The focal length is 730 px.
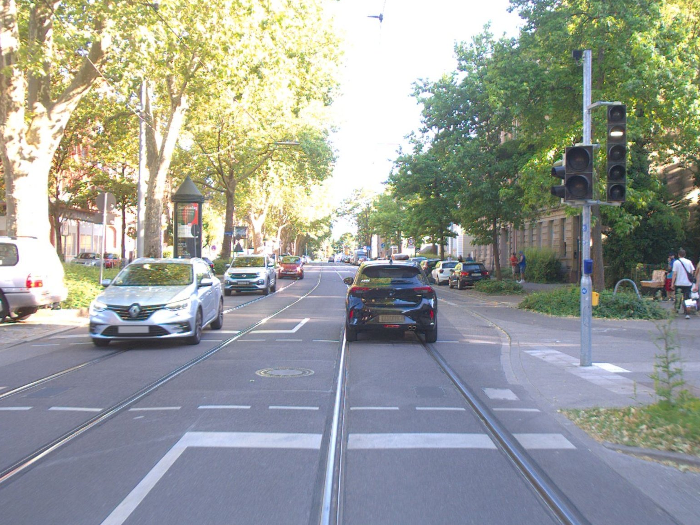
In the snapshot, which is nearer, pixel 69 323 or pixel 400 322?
pixel 400 322

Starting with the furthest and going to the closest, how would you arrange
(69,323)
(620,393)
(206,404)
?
1. (69,323)
2. (620,393)
3. (206,404)

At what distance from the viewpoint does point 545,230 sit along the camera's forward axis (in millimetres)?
45474

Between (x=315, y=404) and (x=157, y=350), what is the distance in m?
5.10

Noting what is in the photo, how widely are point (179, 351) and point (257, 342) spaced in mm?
1649

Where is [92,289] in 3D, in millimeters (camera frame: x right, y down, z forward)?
(-7085, 700, 20318)

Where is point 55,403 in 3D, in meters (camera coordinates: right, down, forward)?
(-3.00, 1.37, 7.56)

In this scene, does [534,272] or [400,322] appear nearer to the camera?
[400,322]

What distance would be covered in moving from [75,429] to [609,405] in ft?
17.3

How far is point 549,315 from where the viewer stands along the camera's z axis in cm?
1943

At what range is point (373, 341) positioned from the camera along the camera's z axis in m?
13.1

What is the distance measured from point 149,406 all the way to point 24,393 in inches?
69.9

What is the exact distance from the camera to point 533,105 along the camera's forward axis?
75.4 feet

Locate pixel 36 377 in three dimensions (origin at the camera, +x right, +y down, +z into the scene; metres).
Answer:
(-3.86, 1.35, 9.14)

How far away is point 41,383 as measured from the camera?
28.9ft

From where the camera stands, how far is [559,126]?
73.9 feet

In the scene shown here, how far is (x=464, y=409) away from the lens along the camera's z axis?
7344mm

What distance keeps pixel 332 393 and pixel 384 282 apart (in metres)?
4.77

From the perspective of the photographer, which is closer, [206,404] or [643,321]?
[206,404]

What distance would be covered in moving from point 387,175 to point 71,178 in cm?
2162

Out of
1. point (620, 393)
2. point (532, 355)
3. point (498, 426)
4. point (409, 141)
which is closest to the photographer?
point (498, 426)

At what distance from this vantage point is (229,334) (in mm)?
14360

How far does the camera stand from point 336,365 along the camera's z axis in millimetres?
10370
